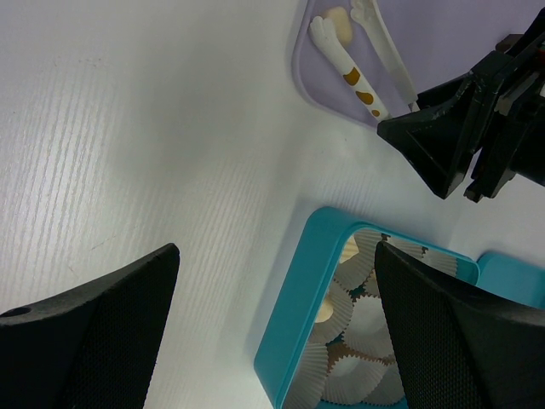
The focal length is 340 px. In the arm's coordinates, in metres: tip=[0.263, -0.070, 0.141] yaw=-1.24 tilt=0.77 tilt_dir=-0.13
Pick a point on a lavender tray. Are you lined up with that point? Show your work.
Lavender tray: at (441, 37)
Where the gripper would land if it went straight down: (210, 198)
Error right in the picture ≈ 0.230 m
Error up in the picture ≈ 0.142 m
Picture right, in the arm's axes = (cos(yaw), sin(yaw)) = (cos(-1.24), sin(-1.24)) = (0.325, -0.946)
Picture up, in the arm's axes = (-sin(yaw), cos(yaw)) = (0.946, 0.325)
Move = error right × picture right + error up × picture up = 0.230 × (0.325, -0.946) + 0.142 × (0.946, 0.325) = (0.209, -0.171) m
New position = tip + move = (0.263, -0.070) + (0.209, -0.171) = (0.472, -0.241) m
Distance to move = √(0.209² + (-0.171)²) = 0.270 m
Lined up (within 0.02 m)? 0.270 ≥ 0.02, so no
